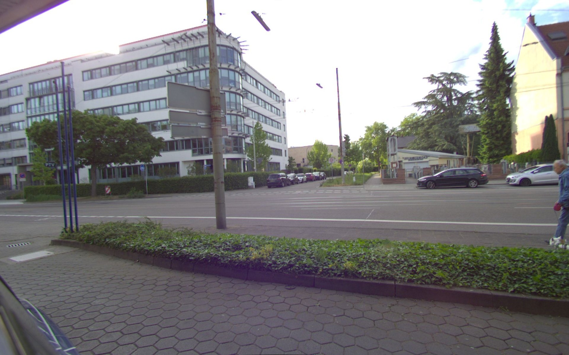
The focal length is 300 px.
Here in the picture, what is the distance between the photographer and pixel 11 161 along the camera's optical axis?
5432 cm

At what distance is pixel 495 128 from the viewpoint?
3865cm

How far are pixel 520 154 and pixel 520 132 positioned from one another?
5.13 m

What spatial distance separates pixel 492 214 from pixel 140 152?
98.4 ft

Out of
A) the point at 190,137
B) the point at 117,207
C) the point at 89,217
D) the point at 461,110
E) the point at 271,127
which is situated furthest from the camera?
the point at 461,110

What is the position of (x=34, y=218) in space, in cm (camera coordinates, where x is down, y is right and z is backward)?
(239, -1447, -1742)

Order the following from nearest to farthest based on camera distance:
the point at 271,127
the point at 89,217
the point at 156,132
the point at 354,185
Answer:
1. the point at 89,217
2. the point at 354,185
3. the point at 156,132
4. the point at 271,127

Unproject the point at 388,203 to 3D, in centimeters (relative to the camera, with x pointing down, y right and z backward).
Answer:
(127, 511, -1400)

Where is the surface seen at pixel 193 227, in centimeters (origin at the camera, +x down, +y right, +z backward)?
(172, -300, -1023)

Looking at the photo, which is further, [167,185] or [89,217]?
[167,185]

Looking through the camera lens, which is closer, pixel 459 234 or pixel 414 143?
pixel 459 234

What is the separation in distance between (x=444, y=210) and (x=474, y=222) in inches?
94.5

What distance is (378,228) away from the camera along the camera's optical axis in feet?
29.5

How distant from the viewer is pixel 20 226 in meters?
14.1

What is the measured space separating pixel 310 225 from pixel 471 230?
14.9 feet

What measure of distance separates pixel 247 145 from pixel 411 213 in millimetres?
43275

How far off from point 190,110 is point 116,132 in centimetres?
2478

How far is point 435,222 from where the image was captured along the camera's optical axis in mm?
9267

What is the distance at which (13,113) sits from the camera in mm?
53723

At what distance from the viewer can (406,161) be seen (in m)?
42.9

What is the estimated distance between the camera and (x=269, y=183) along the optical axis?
33.7 m

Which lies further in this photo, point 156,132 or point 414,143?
point 414,143

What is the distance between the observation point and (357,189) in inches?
1020
